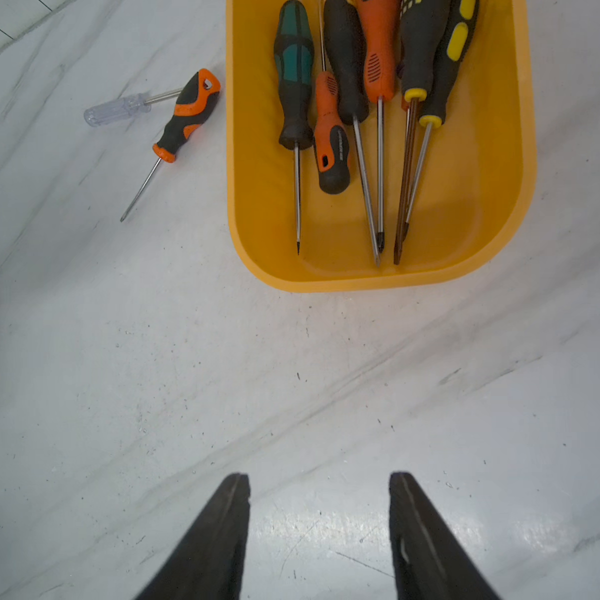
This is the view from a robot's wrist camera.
Query: Which sideways direction should the gripper take to line up with the black-and-yellow screwdriver @ (459,32)?
Result: Right
Query: In the frame, which way do you look from the yellow box @ (476,190) to find the black-and-yellow screwdriver @ (459,32): down or up?
Result: Up
Query: Do your fingertips sit left of the yellow box @ (476,190)? Answer yes or no.
Result: Yes
